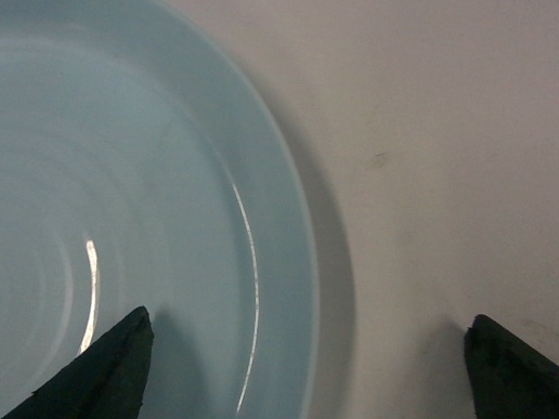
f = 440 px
Q: distance camera the blue tray at [54, 206]
[A] 4 in [B] 8 in [C] 13 in
A: A
Q: how far the spot at pixel [473, 385] from the spot at pixel [1, 193]
[A] 5 in [B] 2 in [C] 3 in [D] 1 in
A: A
Q: I'm wondering how far the spot at pixel [280, 377] is from the blue tray at [54, 206].
[A] 2 in [B] 3 in
A: B
Q: If you stretched a string from the spot at pixel [450, 258] straight to the spot at pixel [447, 20], how long would it be?
[A] 5 in [B] 3 in
A: B
Q: camera to the spot at pixel [280, 377] longer than camera to the spot at pixel [447, 20]?
[A] No [B] Yes
A: A
Q: how far between the spot at pixel [218, 94] and the spot at pixel [83, 334]
[A] 4 in [B] 8 in [C] 5 in [D] 3 in
A: D
